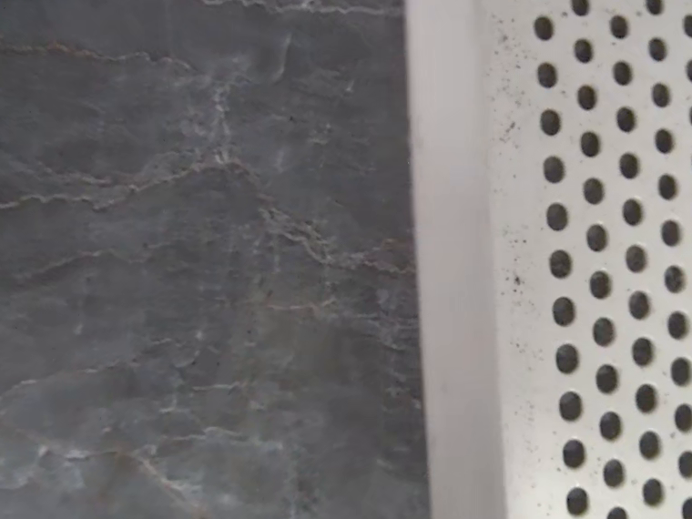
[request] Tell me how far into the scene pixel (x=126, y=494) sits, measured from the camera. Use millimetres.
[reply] 162
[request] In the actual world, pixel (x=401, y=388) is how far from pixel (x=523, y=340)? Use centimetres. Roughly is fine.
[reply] 4
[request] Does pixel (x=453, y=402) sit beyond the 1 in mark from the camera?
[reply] Yep
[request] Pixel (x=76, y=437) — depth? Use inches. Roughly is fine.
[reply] 6
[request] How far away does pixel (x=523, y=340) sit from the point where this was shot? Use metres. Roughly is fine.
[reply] 0.15
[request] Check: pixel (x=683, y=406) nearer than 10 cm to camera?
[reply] Nope
